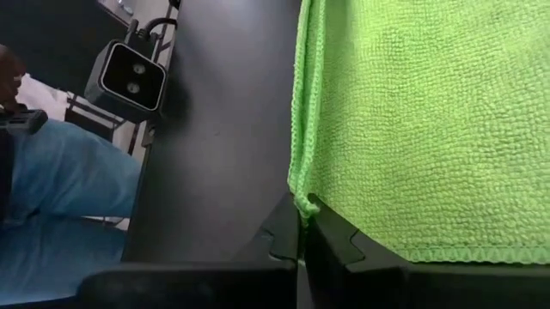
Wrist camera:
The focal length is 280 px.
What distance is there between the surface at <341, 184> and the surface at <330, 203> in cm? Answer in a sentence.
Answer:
The real-world distance between the surface at <341, 184> and the surface at <330, 203> is approximately 1.0 cm.
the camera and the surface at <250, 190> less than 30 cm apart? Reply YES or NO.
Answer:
YES
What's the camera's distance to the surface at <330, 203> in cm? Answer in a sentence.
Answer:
The surface at <330, 203> appears at a camera distance of 11.7 cm.
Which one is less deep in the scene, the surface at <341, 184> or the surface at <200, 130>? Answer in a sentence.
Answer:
Comparing the surface at <341, 184> and the surface at <200, 130>, the smaller distance from the camera belongs to the surface at <341, 184>.
